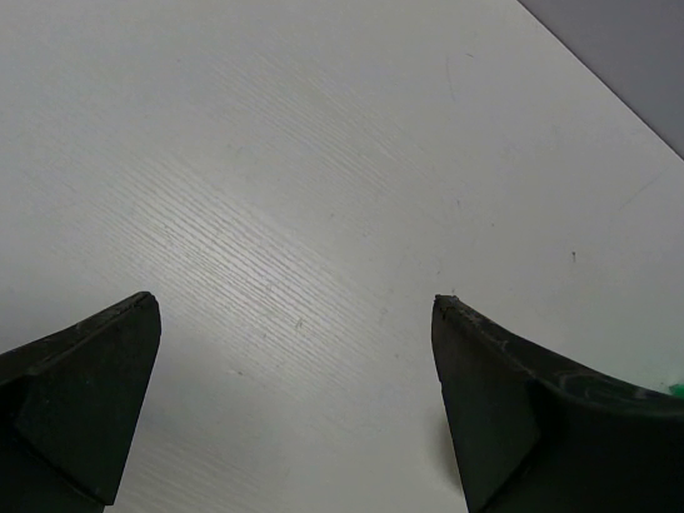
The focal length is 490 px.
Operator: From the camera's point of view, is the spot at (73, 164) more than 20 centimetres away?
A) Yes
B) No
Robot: A
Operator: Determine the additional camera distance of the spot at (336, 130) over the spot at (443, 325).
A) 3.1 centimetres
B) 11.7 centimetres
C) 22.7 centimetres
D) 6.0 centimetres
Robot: C
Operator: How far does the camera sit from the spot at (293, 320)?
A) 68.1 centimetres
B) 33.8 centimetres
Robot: B
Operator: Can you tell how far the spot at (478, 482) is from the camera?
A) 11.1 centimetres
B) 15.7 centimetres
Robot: A
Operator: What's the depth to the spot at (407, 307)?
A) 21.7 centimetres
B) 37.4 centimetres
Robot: B
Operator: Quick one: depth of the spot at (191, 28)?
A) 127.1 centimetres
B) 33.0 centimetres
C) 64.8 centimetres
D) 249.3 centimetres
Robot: B
